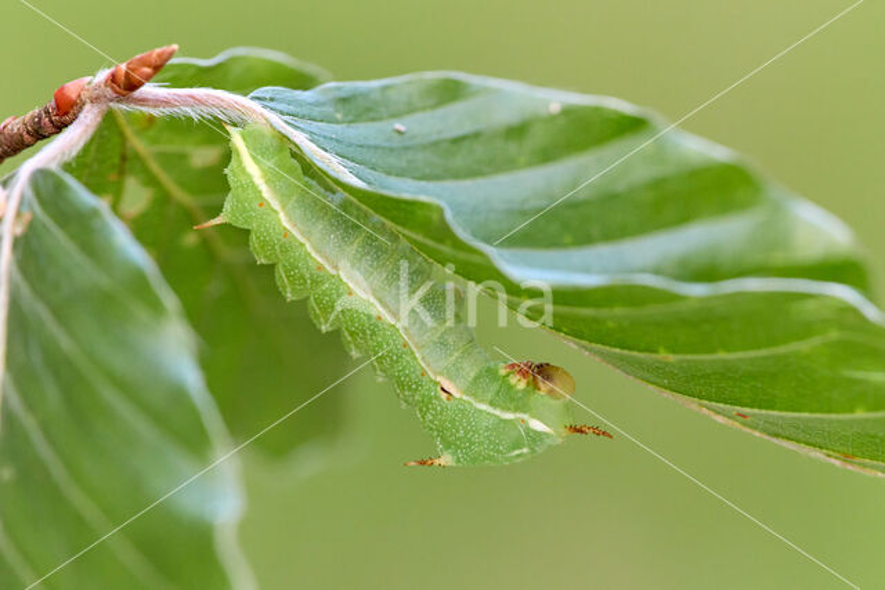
The reddish bud at 138,71 and the green leaf at 216,259: which is further from the camera?
Answer: Looking at the reddish bud at 138,71 and the green leaf at 216,259, the one further back is the green leaf.
